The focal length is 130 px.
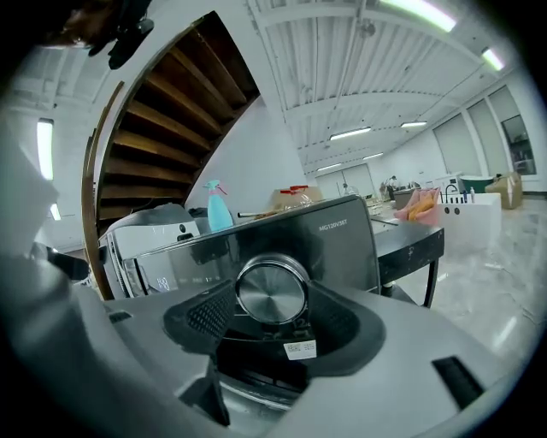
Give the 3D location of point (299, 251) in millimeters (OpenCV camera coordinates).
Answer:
(21, 30, 100)

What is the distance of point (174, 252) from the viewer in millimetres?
117

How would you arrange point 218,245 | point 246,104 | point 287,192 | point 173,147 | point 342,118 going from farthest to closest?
point 342,118 > point 246,104 > point 173,147 > point 287,192 > point 218,245

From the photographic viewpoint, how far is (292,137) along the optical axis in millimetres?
3171

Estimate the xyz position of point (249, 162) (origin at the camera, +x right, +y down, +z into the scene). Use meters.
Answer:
(-0.324, -0.714, 1.650)

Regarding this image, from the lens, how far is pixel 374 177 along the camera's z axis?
4277 mm

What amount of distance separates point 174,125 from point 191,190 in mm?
981

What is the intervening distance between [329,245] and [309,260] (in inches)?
0.80

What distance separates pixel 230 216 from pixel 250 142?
5.141 feet

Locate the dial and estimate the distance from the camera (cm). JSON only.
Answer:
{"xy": [271, 290], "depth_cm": 8.9}

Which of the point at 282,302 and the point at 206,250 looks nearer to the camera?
the point at 282,302

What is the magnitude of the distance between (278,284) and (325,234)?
0.174 ft

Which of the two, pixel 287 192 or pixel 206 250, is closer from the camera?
pixel 206 250

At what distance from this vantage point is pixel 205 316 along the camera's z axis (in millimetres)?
55

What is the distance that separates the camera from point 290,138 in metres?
2.15

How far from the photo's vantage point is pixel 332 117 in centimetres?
250.0

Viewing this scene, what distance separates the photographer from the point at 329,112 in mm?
2283

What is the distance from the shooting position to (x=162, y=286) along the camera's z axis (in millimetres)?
122
